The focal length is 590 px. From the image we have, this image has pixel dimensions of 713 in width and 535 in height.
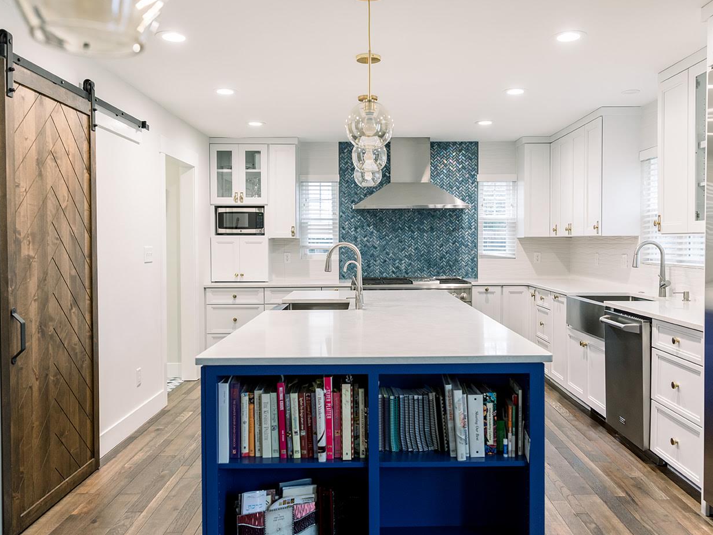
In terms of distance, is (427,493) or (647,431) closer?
(427,493)

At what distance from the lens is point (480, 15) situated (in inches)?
112

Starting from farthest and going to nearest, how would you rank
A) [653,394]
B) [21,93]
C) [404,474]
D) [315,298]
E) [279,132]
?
[279,132] > [315,298] > [653,394] > [21,93] > [404,474]

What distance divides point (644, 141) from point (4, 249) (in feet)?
14.7

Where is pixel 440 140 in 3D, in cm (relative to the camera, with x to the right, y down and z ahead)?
(93, -140, 641)

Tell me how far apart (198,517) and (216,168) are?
4.10 metres

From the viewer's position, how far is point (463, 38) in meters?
3.17

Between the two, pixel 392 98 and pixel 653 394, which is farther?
pixel 392 98

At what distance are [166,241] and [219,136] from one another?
1595 mm

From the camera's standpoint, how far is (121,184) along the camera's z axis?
3.89 metres

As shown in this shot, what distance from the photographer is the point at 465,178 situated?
6501 mm

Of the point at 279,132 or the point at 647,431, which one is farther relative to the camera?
the point at 279,132

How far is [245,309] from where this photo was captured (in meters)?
5.97

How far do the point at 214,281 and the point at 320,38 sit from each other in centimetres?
353

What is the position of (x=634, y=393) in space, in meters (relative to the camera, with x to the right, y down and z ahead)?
(1.67, 0.76, 3.46)

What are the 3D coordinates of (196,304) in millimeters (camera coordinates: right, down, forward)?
(-1547, 356, 5733)

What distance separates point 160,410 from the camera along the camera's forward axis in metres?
4.69

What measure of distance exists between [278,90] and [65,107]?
5.13 feet

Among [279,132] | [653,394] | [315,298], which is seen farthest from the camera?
[279,132]

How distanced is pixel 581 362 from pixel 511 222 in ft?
7.97

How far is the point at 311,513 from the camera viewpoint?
7.24 feet

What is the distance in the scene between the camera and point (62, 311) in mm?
3101

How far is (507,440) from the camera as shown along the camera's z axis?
83.5 inches
